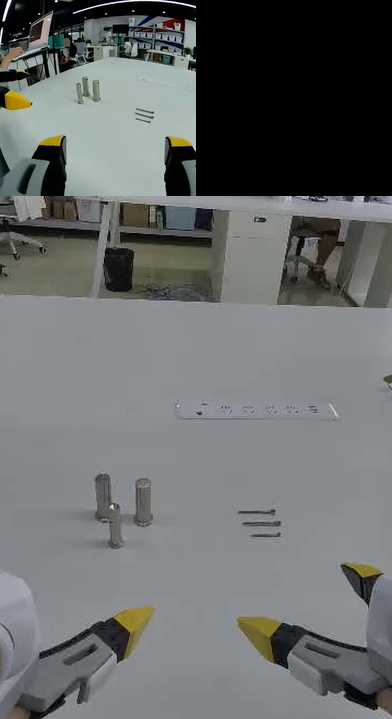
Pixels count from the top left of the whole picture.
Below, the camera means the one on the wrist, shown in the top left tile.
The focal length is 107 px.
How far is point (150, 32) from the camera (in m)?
4.43
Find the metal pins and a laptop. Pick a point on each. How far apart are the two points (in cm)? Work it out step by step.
Metal pins: at (86, 90), depth ≈ 35.9 cm
Laptop: at (40, 29), depth ≈ 54.2 cm
Difference in the image plane ≈ 59.5 cm
Depth difference = 54.2 − 35.9 = 18.3 cm
Distance = √(difference in the image plane² + depth difference²) = √(59.5² + 18.3²) = 62.3 cm
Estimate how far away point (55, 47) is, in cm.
153.3
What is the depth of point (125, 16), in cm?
466.9
